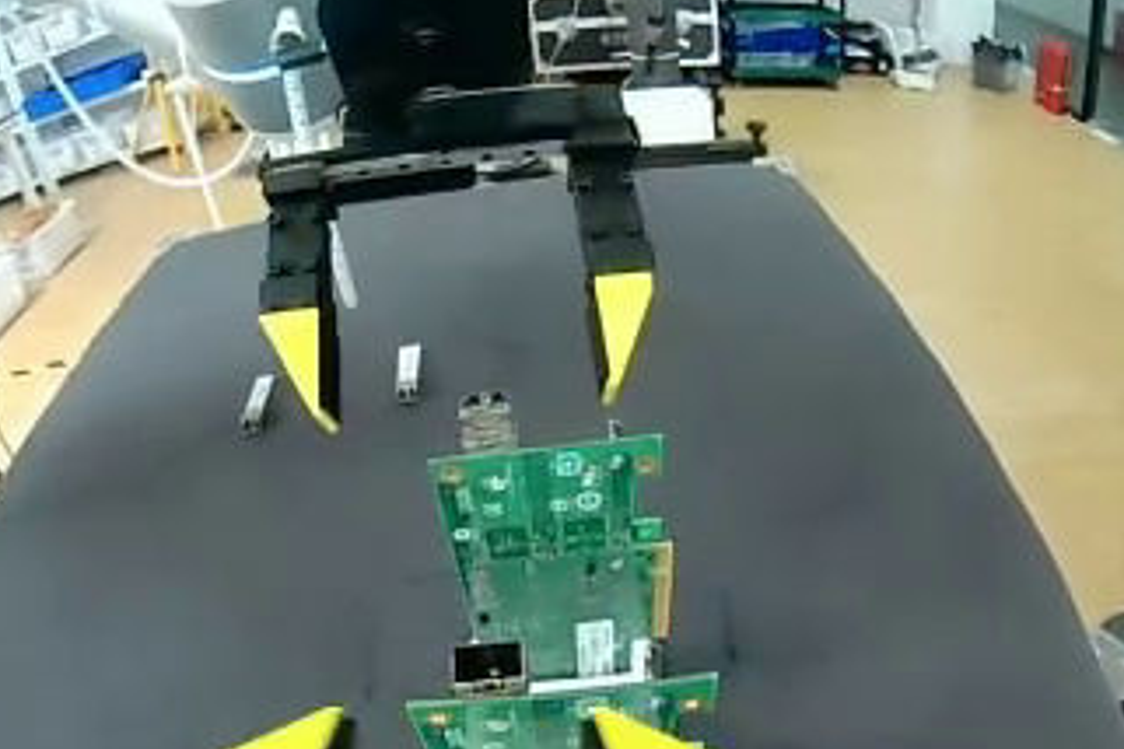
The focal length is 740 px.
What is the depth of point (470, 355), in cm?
50.1
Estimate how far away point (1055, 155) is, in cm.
242.3
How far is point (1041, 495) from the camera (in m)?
1.219
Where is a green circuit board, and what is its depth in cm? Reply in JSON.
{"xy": [558, 554], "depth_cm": 22.1}
